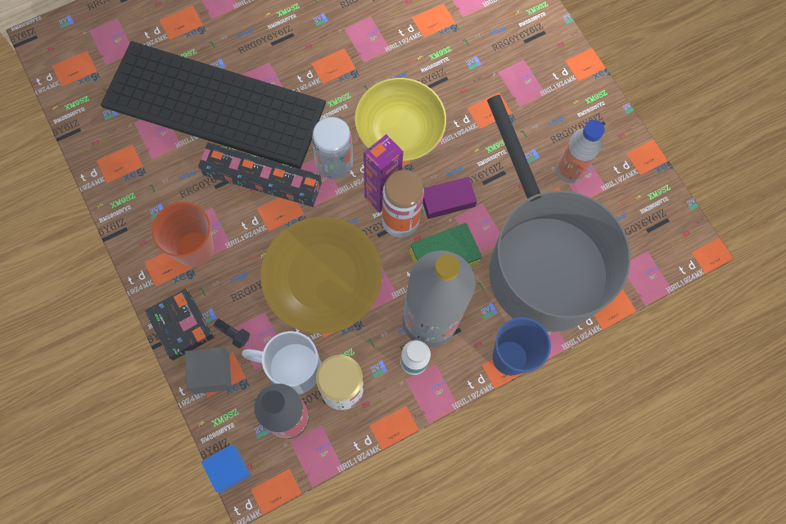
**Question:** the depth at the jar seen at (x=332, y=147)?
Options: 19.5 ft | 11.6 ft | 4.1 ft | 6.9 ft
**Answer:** 4.1 ft

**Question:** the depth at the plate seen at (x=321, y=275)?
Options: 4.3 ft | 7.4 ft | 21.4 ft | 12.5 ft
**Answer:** 4.3 ft

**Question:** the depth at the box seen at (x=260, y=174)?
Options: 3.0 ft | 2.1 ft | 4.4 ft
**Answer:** 4.4 ft

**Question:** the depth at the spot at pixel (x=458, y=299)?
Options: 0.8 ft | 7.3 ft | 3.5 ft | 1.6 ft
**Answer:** 3.5 ft

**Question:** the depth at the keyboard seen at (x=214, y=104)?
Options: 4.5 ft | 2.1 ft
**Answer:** 4.5 ft

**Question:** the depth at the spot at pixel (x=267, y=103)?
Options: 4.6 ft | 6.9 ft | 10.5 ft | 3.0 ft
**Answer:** 4.6 ft

